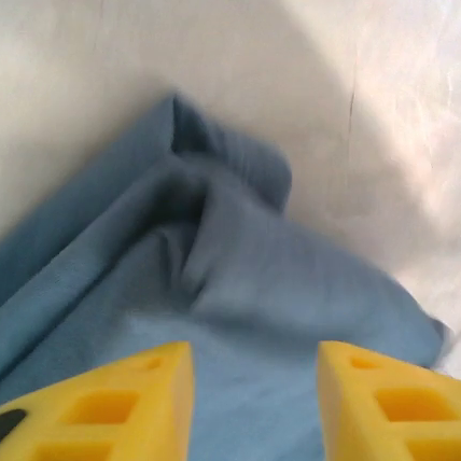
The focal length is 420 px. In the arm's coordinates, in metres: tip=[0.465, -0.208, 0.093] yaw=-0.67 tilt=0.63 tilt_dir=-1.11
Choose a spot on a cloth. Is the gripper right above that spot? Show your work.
Cloth: pixel (167, 242)
Where the gripper would land: (146, 214)
Offset right in the image ≈ 0.002 m
Offset up in the image ≈ -0.010 m
Image right, in the arm's axes = (cos(yaw), sin(yaw)) = (cos(-0.67), sin(-0.67)) = (0.784, -0.621)
Image up, in the arm's axes = (-sin(yaw), cos(yaw)) = (0.621, 0.784)
Move = offset right · image right + offset up · image up = 0.002 · (0.784, -0.621) + (-0.010) · (0.621, 0.784) = (-0.005, -0.009) m
New position = tip + move = (0.465, -0.208) + (-0.005, -0.009) = (0.460, -0.217) m
Length of the move = √((-0.005)² + (-0.009)²) = 0.010 m
Lined up (within 0.02 m)? 0.010 < 0.02, so yes
